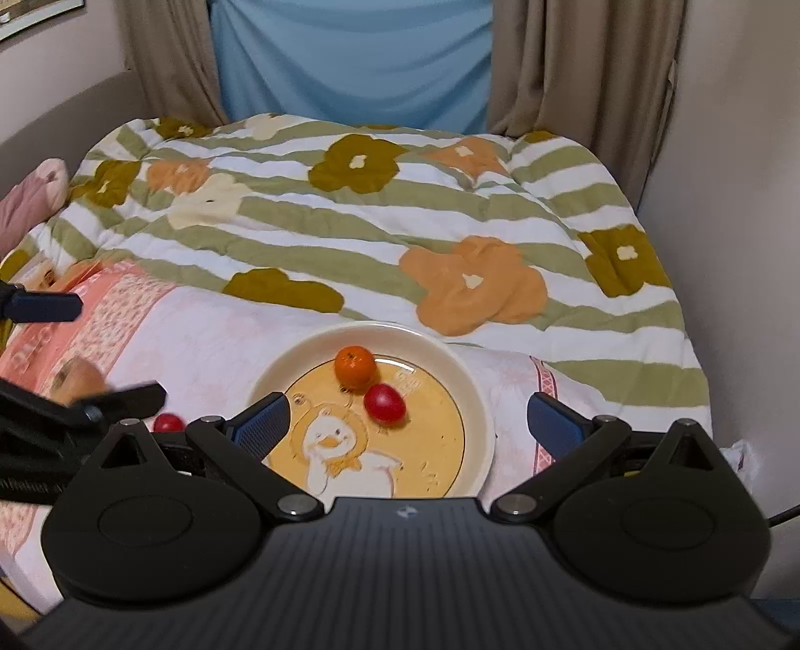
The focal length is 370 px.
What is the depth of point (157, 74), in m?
1.116
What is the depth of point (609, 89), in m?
0.939
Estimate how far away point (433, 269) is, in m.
0.709
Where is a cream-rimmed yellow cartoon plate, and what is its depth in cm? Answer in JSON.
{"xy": [334, 452], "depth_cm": 28.6}
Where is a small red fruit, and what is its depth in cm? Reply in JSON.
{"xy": [384, 405], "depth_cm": 29.2}
